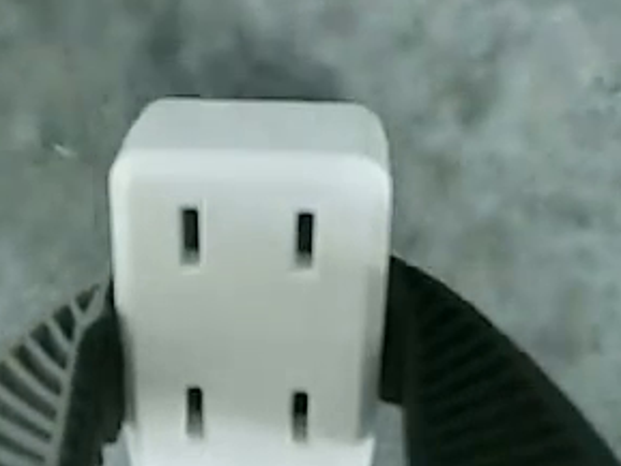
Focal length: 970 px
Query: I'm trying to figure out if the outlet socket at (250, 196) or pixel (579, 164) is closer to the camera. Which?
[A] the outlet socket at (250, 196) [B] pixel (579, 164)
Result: A
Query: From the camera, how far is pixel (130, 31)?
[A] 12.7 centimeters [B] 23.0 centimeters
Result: A
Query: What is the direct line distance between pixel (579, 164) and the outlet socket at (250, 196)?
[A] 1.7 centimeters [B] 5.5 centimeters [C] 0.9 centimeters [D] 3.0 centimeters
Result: B
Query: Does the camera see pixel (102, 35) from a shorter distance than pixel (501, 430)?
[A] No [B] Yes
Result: A
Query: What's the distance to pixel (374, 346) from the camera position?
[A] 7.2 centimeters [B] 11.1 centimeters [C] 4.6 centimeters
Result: B
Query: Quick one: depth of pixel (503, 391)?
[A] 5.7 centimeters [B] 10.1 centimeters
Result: B
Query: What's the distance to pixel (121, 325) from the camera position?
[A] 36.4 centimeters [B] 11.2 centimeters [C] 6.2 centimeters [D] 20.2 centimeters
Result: B
